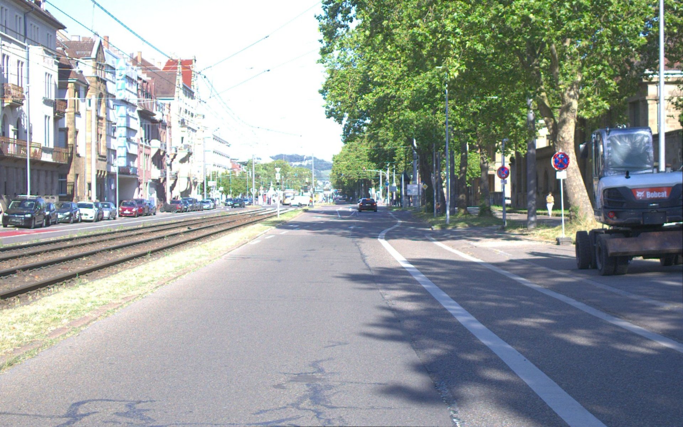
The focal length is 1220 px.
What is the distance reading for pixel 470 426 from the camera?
324 inches

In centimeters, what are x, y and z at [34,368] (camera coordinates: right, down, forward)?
(-262, 136, 1045)

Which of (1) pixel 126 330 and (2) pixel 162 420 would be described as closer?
(2) pixel 162 420

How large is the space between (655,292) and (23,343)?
11.3 m

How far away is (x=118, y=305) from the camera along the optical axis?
16.0 meters

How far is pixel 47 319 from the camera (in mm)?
14257

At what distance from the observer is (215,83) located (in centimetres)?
5308

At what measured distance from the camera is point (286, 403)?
358 inches

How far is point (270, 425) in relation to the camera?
8132mm

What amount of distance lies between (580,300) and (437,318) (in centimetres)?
456

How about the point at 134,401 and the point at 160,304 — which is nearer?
the point at 134,401

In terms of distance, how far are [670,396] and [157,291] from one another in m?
10.3

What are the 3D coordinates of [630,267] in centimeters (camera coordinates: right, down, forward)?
(565, 113, 2359)

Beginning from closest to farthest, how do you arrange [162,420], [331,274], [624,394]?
[162,420] → [624,394] → [331,274]

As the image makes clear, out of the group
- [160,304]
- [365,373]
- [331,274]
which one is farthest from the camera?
[331,274]

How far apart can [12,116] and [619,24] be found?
4721 cm

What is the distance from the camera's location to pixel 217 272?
78.7ft

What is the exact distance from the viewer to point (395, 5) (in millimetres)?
41611

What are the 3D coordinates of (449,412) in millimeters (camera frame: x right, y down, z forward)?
(788, 1452, 8751)

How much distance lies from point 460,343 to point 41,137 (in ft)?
220

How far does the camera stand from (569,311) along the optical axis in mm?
17295

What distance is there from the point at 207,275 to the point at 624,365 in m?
12.3

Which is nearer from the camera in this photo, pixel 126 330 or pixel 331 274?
pixel 126 330
